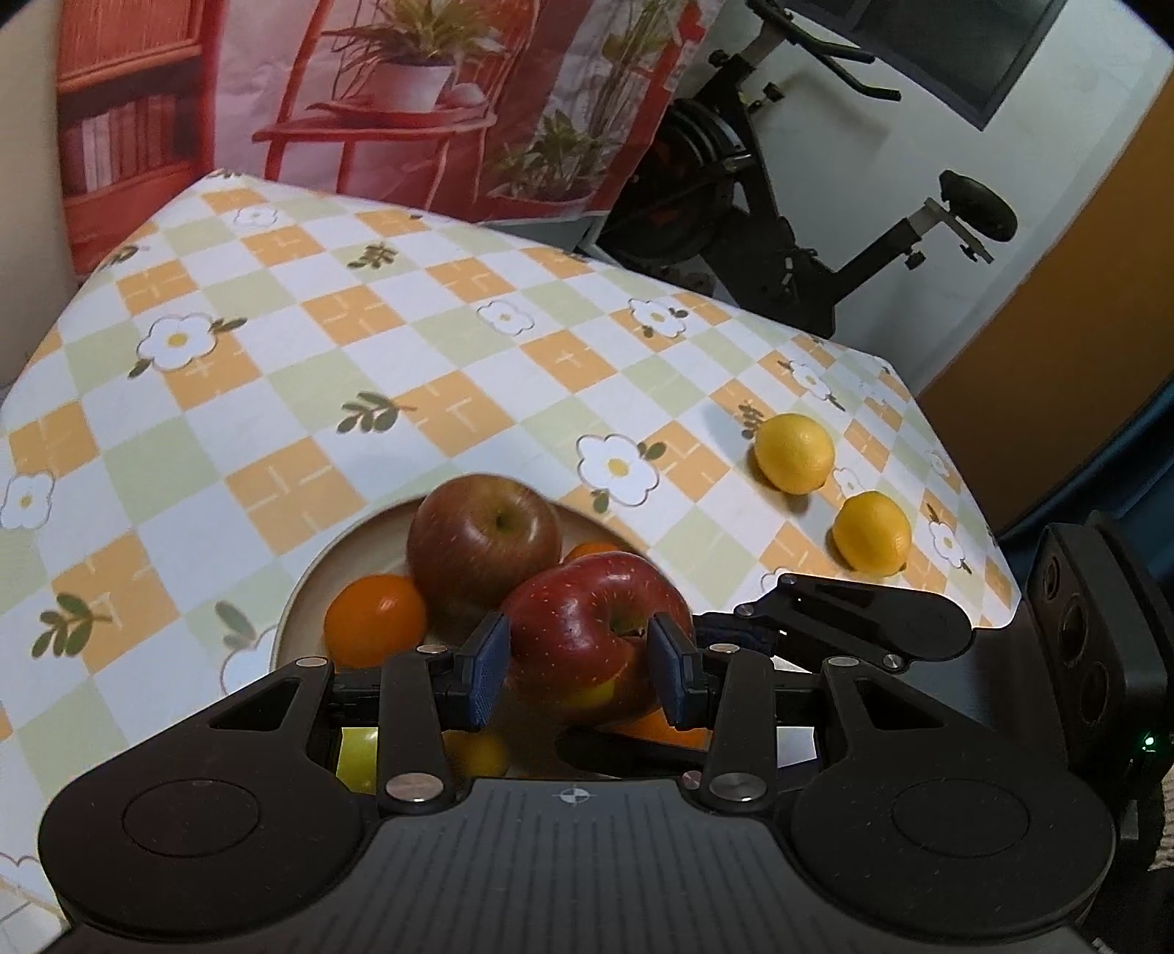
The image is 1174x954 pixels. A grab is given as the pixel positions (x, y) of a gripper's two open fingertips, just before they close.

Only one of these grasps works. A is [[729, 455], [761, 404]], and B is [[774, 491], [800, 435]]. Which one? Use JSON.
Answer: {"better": "B", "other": "slips"}

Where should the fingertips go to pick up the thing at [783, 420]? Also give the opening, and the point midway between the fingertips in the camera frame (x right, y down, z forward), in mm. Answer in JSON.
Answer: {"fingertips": [[755, 420], [820, 498]], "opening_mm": 75, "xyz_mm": [155, -28, 382]}

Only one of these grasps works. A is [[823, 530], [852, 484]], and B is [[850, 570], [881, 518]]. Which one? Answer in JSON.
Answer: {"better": "B", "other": "slips"}

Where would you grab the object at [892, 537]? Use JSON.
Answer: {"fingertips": [[831, 501], [900, 576]]}

